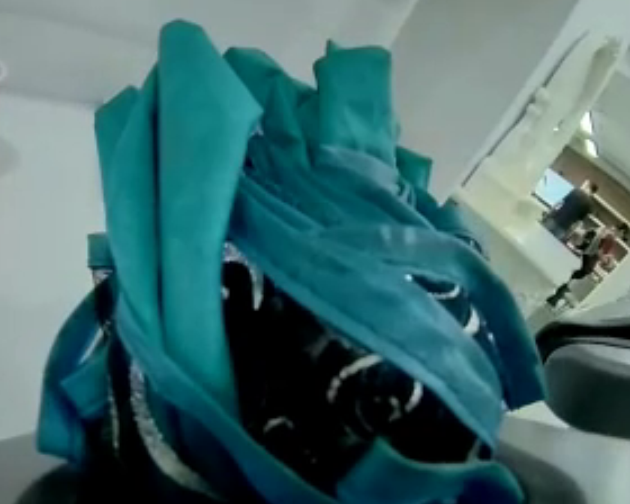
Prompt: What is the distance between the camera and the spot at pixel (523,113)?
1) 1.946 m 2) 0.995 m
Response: 2

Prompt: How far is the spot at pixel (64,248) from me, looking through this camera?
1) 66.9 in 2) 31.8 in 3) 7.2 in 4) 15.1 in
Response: 3

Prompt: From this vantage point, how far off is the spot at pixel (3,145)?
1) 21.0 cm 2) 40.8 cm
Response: 1

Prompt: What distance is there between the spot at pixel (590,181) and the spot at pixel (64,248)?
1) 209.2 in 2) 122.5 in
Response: 1

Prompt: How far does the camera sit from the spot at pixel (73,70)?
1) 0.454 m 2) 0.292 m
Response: 2

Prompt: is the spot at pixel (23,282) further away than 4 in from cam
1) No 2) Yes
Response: 2

